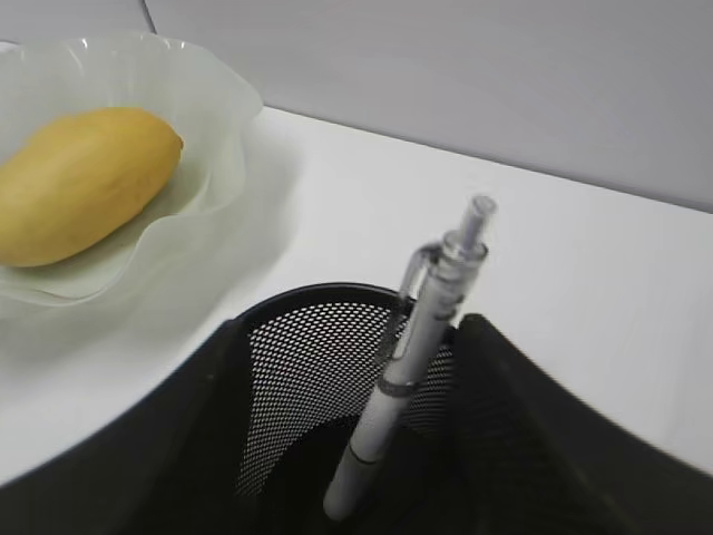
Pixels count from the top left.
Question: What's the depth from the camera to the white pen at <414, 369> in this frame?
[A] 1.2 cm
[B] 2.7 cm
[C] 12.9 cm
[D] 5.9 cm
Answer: C

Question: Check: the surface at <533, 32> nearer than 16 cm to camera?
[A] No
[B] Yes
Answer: A

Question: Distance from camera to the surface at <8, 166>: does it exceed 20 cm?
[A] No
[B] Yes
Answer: B

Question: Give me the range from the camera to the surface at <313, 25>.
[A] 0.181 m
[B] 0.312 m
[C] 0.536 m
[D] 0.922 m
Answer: B

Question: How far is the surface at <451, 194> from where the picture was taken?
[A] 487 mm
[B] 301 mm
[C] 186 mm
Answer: B

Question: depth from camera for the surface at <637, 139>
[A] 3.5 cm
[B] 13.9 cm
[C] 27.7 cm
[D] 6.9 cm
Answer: C

